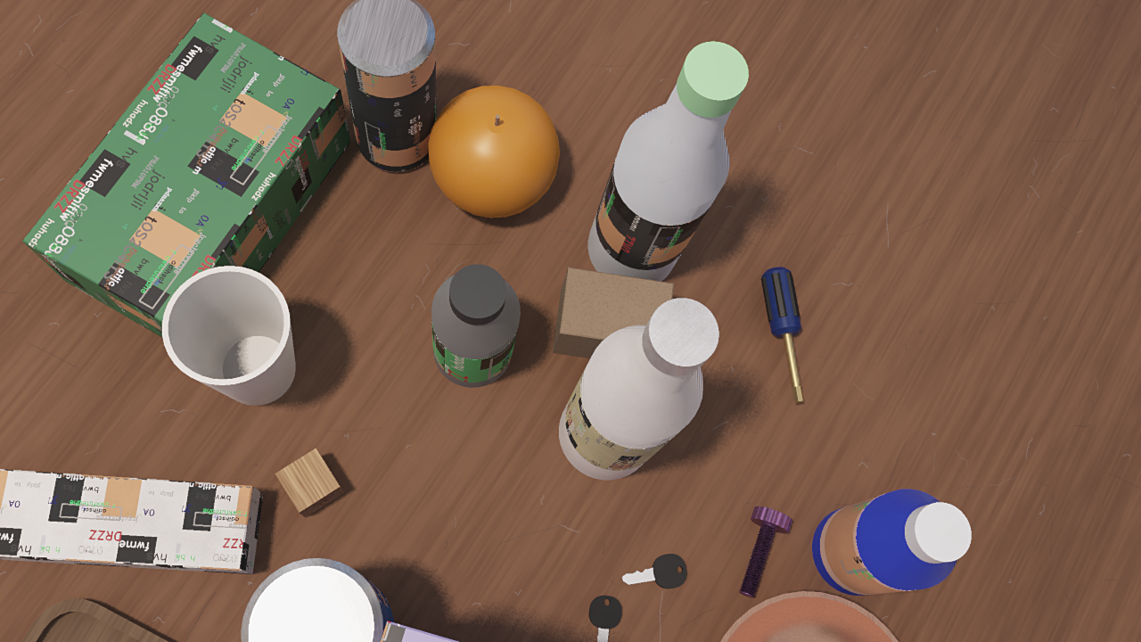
Can you tell how far the key at 660,572 is from the camera? [centimetres] Format: JSON
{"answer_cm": 64.8}
How far are the point at 853,506 and the key at 660,572 from each other? [centimetres] Format: JSON
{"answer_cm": 12.1}
At what distance from the camera does the bottle at 638,390 appear? [centimetres] Format: JSON
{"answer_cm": 50.0}
What distance is the point at 367,614 from the camera at? [centimetres] Format: JSON
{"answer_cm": 51.0}
Tell me if the point at 1010,544 is nearer to the camera than 46 cm. Format: JSON
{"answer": false}
